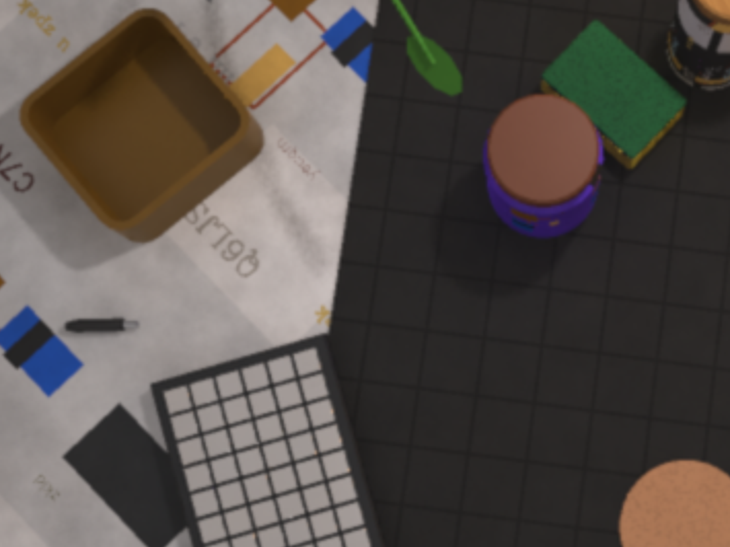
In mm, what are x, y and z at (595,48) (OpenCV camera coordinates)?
(166, -163, 928)

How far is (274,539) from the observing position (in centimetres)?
91.8

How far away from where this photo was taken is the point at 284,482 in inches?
36.38

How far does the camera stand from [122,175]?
99.4cm

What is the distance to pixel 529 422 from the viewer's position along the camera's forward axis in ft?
3.032

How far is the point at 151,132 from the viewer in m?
0.997

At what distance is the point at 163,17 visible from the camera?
3.153 feet

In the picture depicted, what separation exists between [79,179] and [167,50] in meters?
0.123

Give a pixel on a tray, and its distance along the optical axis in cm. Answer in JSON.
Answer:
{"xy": [142, 126], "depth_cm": 99.8}

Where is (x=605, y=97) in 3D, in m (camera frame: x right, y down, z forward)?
(0.172, -0.127, 0.921)

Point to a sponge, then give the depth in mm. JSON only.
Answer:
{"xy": [615, 93], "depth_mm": 921}

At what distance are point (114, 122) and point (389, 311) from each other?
0.250 metres

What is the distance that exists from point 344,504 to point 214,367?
0.136 metres

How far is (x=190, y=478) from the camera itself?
934 millimetres

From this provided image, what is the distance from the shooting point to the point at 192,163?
98.9 cm
